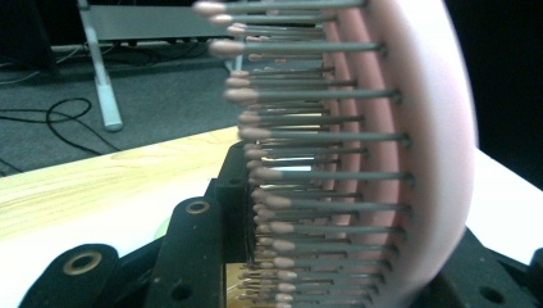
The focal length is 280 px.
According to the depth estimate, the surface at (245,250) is 0.08m from the camera.
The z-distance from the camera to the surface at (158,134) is 1.25m.
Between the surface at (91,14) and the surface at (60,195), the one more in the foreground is the surface at (60,195).
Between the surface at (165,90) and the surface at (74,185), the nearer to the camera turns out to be the surface at (74,185).
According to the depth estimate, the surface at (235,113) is 1.45m from the camera.
